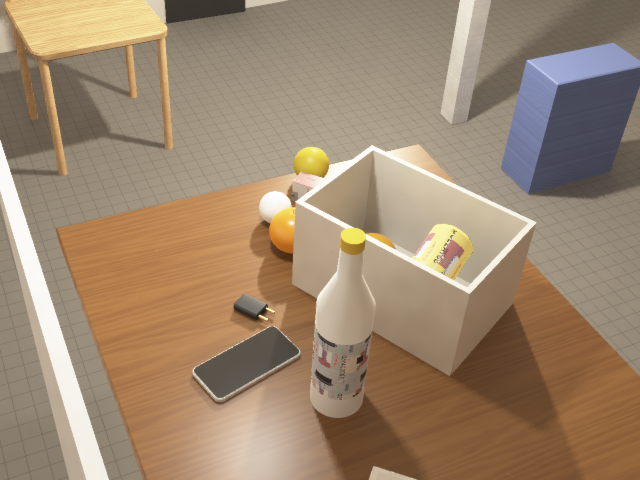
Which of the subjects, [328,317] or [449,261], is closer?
[328,317]

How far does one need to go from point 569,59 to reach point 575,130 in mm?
234

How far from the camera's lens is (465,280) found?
1383 mm

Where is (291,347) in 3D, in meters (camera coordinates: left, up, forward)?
(0.043, -0.160, 1.245)

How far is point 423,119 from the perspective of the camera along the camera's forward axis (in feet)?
10.564

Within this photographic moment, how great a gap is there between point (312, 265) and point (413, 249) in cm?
21.1

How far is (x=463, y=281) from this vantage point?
1.382 metres

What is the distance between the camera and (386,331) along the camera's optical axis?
1.270m

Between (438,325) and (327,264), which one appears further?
(327,264)

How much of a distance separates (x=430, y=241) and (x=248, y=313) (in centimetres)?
30.1

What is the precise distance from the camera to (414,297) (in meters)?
1.191

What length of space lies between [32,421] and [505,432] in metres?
1.341

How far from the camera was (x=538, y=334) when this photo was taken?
51.34 inches

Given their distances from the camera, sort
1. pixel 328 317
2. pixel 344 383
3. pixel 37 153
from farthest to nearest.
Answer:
pixel 37 153 > pixel 344 383 > pixel 328 317

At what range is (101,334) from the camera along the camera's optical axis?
49.40 inches

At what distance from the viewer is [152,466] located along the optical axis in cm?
108.7

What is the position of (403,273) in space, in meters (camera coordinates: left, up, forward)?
(-0.118, -0.047, 1.180)
